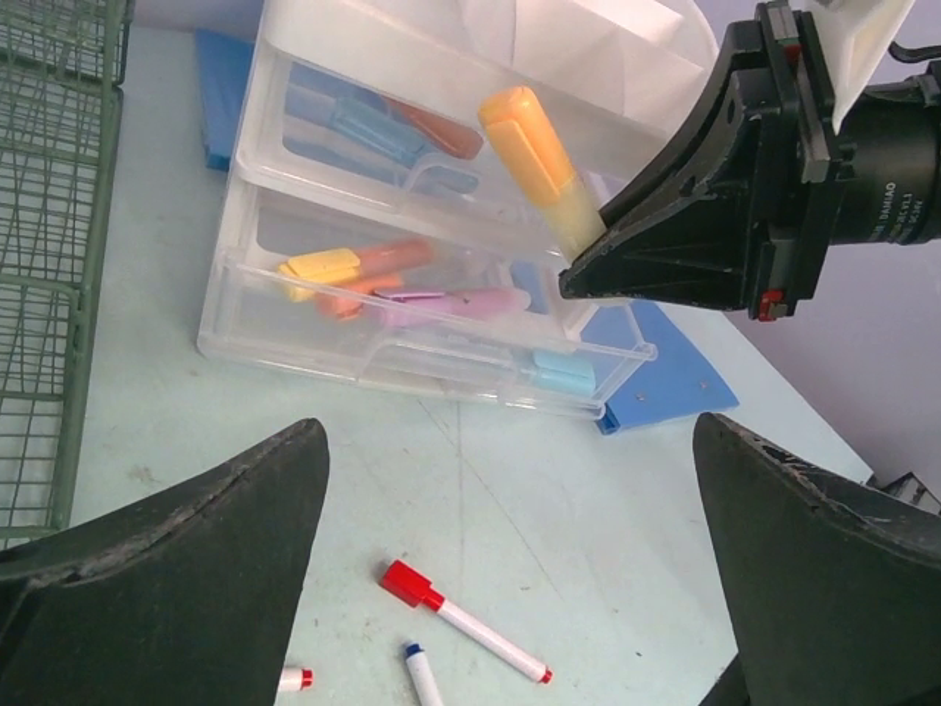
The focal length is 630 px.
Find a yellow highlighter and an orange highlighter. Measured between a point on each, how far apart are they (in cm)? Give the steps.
Yellow highlighter: at (519, 131), depth: about 22.9 cm
Orange highlighter: at (341, 265), depth: about 34.2 cm
Offset across the image: about 10.1 cm
Depth offset = 34.2 - 22.9 = 11.3 cm
Total distance = sqrt(offset across the image^2 + depth offset^2) = sqrt(10.1^2 + 11.3^2) = 15.2 cm
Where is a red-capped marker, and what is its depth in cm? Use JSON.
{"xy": [406, 584], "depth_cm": 33.1}
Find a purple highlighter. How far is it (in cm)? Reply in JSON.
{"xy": [480, 305], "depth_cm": 36.8}
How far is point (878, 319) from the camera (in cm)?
67.3
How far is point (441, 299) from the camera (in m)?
0.351
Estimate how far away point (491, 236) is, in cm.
34.8
